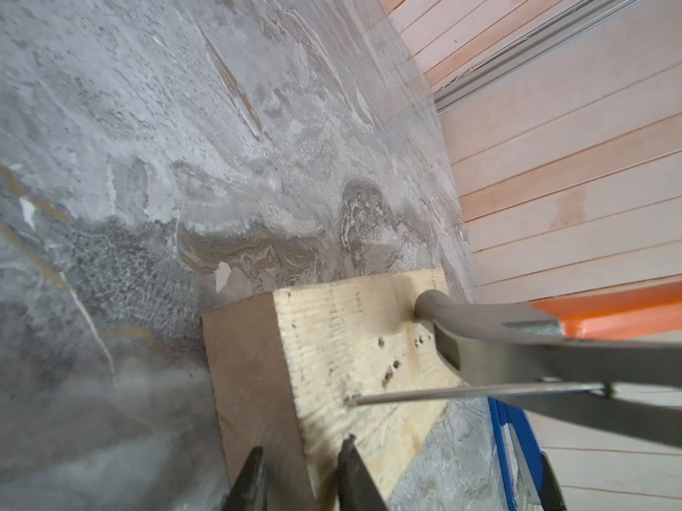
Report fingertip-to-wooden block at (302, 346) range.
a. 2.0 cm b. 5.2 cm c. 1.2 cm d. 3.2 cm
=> d
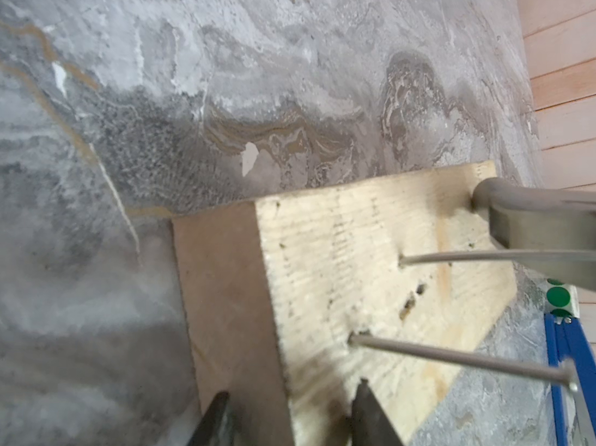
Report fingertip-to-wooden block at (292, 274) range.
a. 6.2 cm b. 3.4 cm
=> b
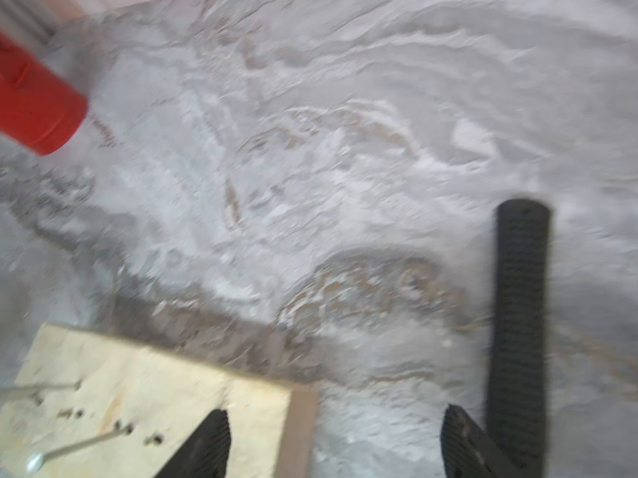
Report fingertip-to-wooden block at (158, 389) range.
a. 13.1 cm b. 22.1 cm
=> a
